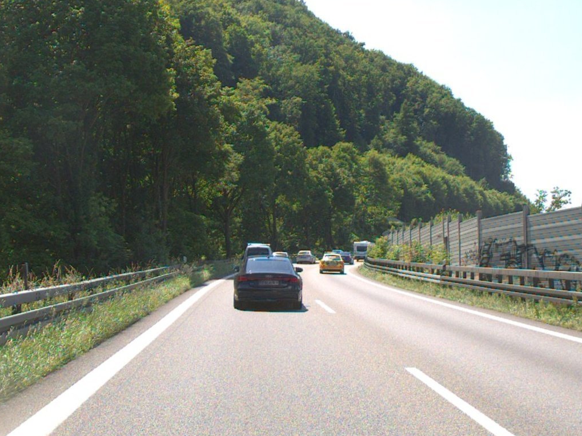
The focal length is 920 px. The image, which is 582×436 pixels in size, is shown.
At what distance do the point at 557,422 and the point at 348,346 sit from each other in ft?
22.6

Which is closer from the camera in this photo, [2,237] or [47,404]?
[47,404]

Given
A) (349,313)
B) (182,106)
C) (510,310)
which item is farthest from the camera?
(182,106)

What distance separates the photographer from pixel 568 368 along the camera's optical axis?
12455mm

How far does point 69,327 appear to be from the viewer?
42.9 feet

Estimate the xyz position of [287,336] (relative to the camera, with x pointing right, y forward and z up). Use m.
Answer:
(-0.07, 16.83, -2.06)

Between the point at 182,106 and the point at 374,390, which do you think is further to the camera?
the point at 182,106

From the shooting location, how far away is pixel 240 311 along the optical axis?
23.2 m

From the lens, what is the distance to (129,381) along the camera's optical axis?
1061 centimetres

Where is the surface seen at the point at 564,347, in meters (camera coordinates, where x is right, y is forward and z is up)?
(4.58, 15.49, -2.08)

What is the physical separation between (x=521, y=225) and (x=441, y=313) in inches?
528

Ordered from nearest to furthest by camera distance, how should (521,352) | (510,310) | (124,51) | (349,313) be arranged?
1. (521,352)
2. (349,313)
3. (510,310)
4. (124,51)

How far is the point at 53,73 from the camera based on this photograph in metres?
41.4

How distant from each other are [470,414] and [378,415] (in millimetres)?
944

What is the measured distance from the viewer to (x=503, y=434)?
307 inches

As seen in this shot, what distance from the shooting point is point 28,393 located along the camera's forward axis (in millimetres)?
9584

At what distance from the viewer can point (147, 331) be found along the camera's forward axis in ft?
56.4

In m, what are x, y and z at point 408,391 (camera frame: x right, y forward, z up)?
(1.32, 10.35, -1.86)

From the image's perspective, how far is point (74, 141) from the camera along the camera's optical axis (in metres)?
45.0

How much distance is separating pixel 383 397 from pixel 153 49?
37538mm

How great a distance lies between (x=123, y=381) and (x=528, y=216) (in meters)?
27.3

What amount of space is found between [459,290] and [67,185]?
2894 centimetres

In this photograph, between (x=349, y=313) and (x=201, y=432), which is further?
(x=349, y=313)
